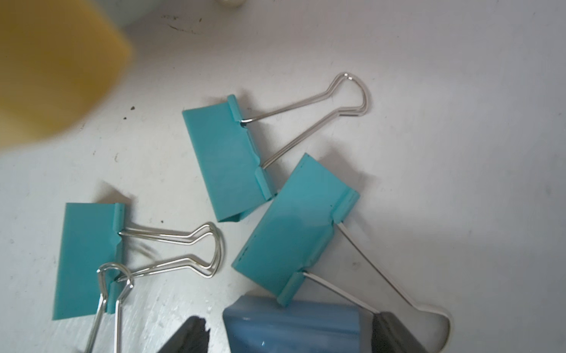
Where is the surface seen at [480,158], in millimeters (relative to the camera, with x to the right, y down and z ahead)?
(73, -6, 100)

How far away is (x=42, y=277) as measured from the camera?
0.131 metres

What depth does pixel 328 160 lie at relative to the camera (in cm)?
10.9

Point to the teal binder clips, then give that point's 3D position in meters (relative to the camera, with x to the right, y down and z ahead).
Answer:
(296,231), at (0.005, 0.019, 0.096)

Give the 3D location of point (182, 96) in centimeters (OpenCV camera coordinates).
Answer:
(-5.1, -3.8, 12.9)

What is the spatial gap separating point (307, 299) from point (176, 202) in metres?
0.072

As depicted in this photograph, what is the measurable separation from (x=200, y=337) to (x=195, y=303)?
2.9cm

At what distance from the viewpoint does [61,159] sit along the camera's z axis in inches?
5.49

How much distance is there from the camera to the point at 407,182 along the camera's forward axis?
0.338ft

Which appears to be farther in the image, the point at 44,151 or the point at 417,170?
the point at 44,151

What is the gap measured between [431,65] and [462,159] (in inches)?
1.50

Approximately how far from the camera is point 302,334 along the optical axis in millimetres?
87

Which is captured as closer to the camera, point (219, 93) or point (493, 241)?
point (493, 241)

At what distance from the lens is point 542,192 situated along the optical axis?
0.309ft

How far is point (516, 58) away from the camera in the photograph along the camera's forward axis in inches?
4.06

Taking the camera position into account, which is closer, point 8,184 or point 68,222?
point 68,222

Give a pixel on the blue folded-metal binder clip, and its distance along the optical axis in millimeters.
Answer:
(293, 337), 87 millimeters

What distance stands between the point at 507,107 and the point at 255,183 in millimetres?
99

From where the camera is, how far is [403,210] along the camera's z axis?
0.101m
